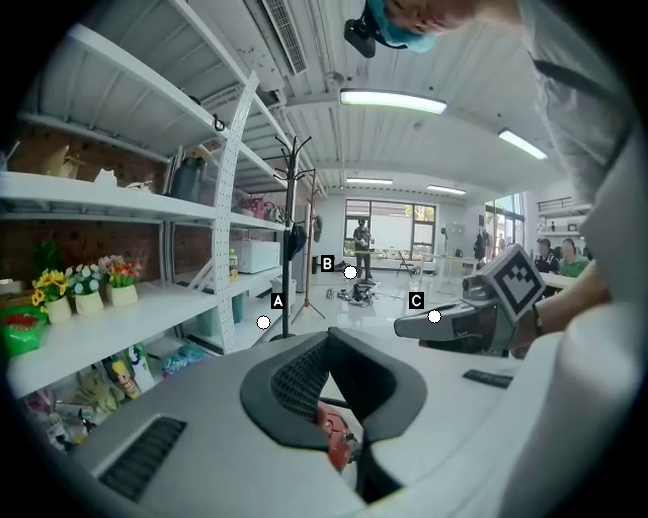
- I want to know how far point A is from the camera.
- 4.0 feet.
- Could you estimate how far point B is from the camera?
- 14.7 feet.
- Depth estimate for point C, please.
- 0.5 feet.
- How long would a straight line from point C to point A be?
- 4.4 feet.
